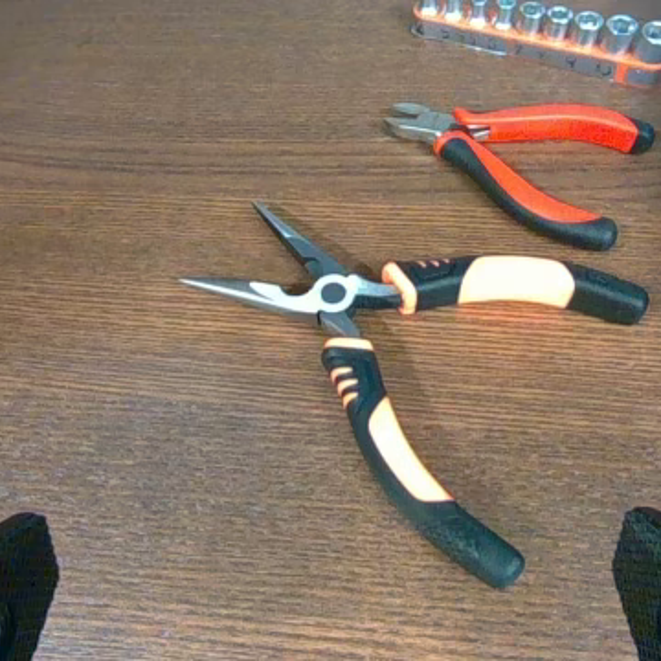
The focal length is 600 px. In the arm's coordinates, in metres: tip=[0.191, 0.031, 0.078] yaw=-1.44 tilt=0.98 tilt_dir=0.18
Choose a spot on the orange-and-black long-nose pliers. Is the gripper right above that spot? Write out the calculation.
Orange-and-black long-nose pliers: at (430, 283)
Going straight down, the gripper lands at: (359, 604)
Offset right in the image ≈ 0.027 m
Offset up in the image ≈ 0.101 m
Image right, in the arm's axes = (cos(yaw), sin(yaw)) = (cos(-1.44), sin(-1.44)) = (0.130, -0.991)
Image up, in the arm's axes = (-sin(yaw), cos(yaw)) = (0.991, 0.130)
Move = offset right · image right + offset up · image up = 0.027 · (0.130, -0.991) + 0.101 · (0.991, 0.130) = (0.104, -0.014) m
New position = tip + move = (0.191, 0.031) + (0.104, -0.014) = (0.295, 0.017) m
Length of the move = √(0.104² + (-0.014)²) = 0.105 m
Lined up (within 0.02 m)? 0.105 ≥ 0.02, so no
